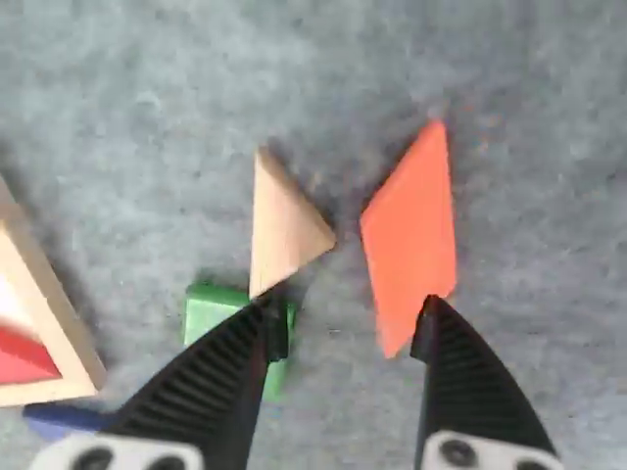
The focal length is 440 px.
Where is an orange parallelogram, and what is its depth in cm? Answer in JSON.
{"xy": [410, 229], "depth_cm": 12.9}
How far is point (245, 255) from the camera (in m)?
0.144
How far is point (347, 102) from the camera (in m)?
0.120
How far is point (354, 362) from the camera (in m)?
0.158
